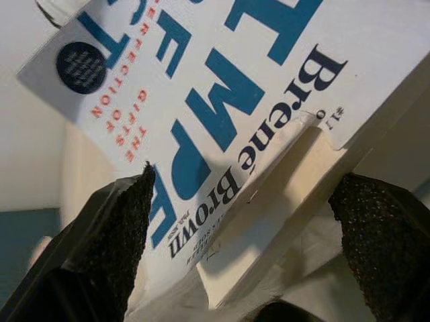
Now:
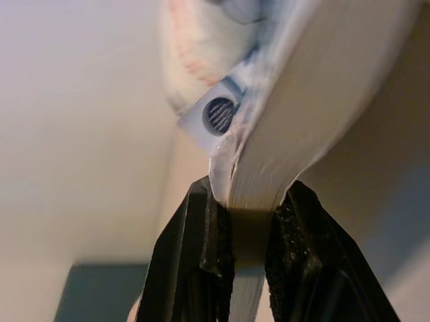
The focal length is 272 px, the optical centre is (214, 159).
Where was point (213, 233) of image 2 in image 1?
moved
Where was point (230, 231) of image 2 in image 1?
on the gripper
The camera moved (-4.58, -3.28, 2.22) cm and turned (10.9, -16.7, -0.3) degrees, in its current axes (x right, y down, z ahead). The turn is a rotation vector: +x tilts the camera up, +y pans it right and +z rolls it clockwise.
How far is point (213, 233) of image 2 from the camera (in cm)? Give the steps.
In image 1: it moved, so can't triangulate
Depth ≈ 6.4 cm
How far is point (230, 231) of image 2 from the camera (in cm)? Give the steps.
In image 1: it moves with the camera, so can't triangulate
Depth ≈ 6.7 cm
